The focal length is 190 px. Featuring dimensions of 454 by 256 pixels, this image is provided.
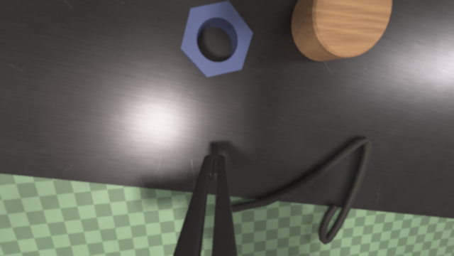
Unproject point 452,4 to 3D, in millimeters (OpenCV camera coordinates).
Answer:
(181, -98, 153)

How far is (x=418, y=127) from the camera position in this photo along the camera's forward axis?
17.7cm

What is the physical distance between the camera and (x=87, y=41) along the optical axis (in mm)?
122

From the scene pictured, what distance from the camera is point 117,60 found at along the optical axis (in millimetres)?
127

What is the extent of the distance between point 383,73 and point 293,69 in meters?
0.08

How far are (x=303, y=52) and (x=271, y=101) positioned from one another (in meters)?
0.04

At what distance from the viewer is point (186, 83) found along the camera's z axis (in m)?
0.14

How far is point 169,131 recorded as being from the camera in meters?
0.14

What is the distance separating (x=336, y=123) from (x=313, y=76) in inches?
1.84

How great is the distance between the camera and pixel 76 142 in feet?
0.44

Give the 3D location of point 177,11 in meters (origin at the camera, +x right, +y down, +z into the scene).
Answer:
(-0.032, -0.076, 0.125)

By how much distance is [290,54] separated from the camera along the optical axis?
0.14 m

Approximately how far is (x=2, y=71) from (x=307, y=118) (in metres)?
0.21

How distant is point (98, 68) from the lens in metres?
0.13

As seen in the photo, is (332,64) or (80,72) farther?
(332,64)
